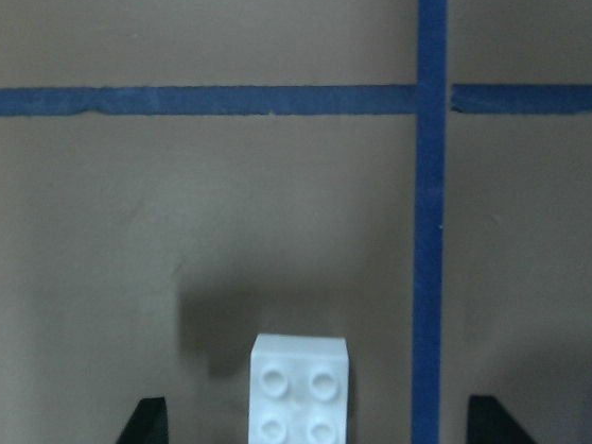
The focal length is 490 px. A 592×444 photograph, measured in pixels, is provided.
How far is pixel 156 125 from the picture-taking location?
15.8 cm

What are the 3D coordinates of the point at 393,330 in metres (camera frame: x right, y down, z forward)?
(0.031, 0.035, 0.159)

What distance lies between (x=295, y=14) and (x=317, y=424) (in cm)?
12.3

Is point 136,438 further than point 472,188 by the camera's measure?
No

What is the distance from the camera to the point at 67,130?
0.159 meters

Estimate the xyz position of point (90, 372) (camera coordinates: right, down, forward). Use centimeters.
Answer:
(-6.9, 5.1, 16.4)

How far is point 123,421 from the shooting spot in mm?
163

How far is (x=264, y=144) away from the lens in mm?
155

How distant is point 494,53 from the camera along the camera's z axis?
15.1 centimetres

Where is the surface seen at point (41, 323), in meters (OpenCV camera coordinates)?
(-0.086, 0.034, 0.163)

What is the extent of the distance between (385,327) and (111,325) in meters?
0.090

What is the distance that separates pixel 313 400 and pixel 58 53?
13.6 centimetres

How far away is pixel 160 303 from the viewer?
6.36 inches

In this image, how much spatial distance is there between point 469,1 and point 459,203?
6.1 centimetres

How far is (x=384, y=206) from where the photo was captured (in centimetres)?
15.4

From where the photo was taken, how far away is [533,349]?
159 millimetres

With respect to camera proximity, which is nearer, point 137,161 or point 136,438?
point 136,438

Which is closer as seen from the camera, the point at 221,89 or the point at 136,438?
the point at 136,438

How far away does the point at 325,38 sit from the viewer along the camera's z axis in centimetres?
15.0

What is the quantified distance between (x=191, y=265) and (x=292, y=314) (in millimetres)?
37

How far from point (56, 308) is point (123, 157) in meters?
0.056
